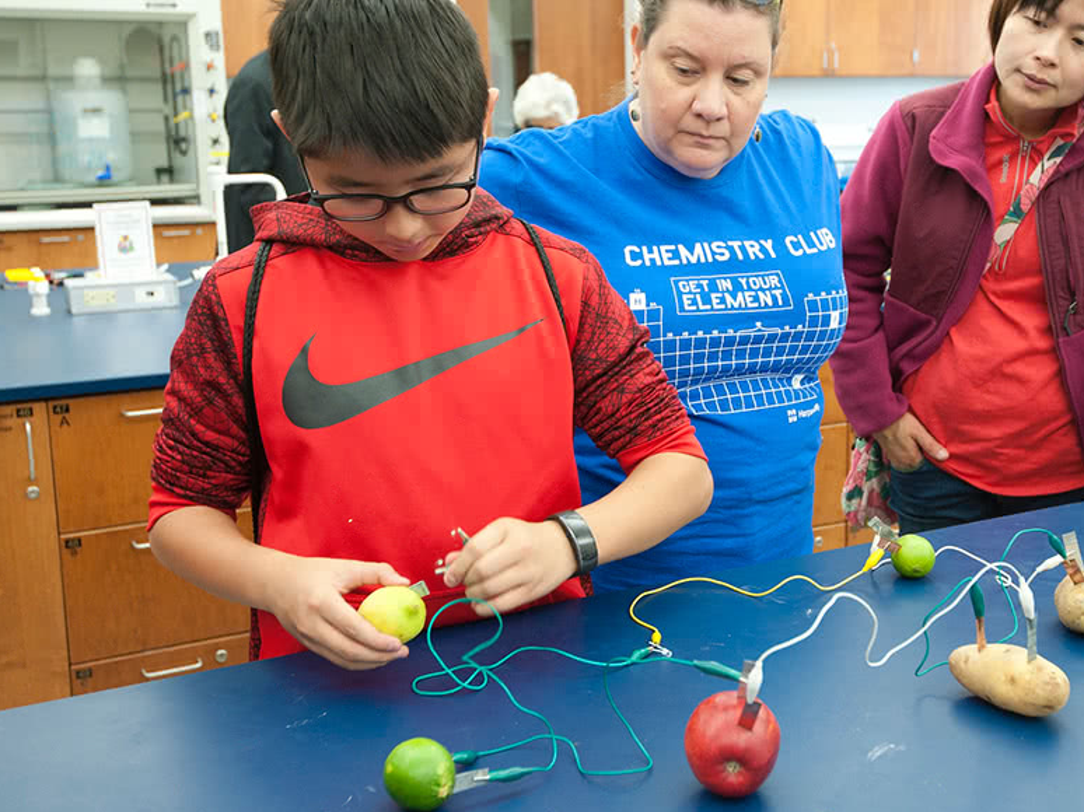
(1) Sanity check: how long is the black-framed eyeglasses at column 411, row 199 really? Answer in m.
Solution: 0.140 m.
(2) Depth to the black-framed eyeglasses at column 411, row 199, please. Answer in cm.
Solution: 139.2 cm.
